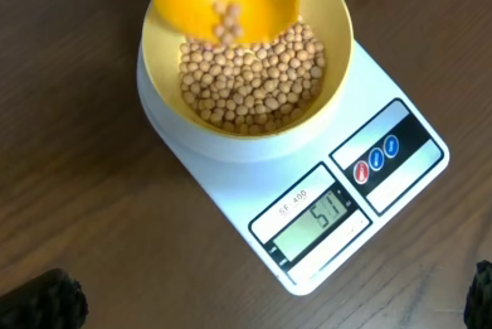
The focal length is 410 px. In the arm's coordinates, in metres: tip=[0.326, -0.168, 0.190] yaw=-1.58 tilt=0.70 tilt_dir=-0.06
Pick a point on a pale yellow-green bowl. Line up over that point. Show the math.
Pale yellow-green bowl: at (322, 9)
Going straight down, the gripper lands at: (262, 266)
Offset right in the image ≈ 0.034 m
Offset up in the image ≈ 0.155 m
Image right, in the arm's axes = (cos(yaw), sin(yaw)) = (cos(-1.58), sin(-1.58)) = (-0.009, -1.000)
Image up, in the arm's axes = (-sin(yaw), cos(yaw)) = (1.000, -0.009)
Move = offset right × image right + offset up × image up = 0.034 × (-0.009, -1.000) + 0.155 × (1.000, -0.009) = (0.155, -0.035) m
New position = tip + move = (0.326, -0.168) + (0.155, -0.035) = (0.481, -0.203) m
Distance to move = √(0.155² + (-0.035)²) = 0.159 m
Lined up already (within 0.02 m)? 0.159 ≥ 0.02, so no
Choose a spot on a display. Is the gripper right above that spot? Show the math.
Display: at (326, 211)
Going straight down, the gripper lands at: (262, 266)
Offset right in the image ≈ 0.043 m
Offset up in the image ≈ 0.036 m
Image right, in the arm's axes = (cos(yaw), sin(yaw)) = (cos(-1.58), sin(-1.58)) = (-0.009, -1.000)
Image up, in the arm's axes = (-sin(yaw), cos(yaw)) = (1.000, -0.009)
Move = offset right × image right + offset up × image up = 0.043 × (-0.009, -1.000) + 0.036 × (1.000, -0.009) = (0.036, -0.043) m
New position = tip + move = (0.326, -0.168) + (0.036, -0.043) = (0.362, -0.211) m
Distance to move = √(0.036² + (-0.043)²) = 0.056 m
Lined up (within 0.02 m)? 0.056 ≥ 0.02, so no
